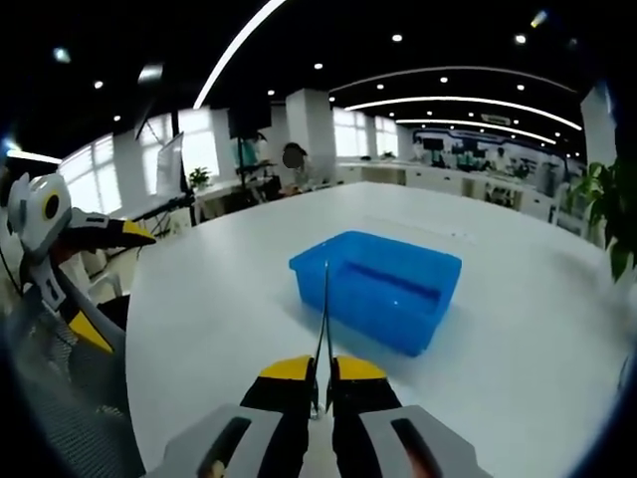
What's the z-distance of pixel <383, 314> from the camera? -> 17 centimeters
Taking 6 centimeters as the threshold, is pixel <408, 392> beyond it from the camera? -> yes
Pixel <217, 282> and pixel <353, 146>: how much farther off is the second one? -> 482 centimeters
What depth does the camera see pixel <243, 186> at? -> 177 centimeters
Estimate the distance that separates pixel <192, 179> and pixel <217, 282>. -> 309 centimeters
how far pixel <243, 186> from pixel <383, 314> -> 191 centimeters
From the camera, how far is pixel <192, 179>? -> 257 centimeters
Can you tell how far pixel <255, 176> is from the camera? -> 219 centimeters
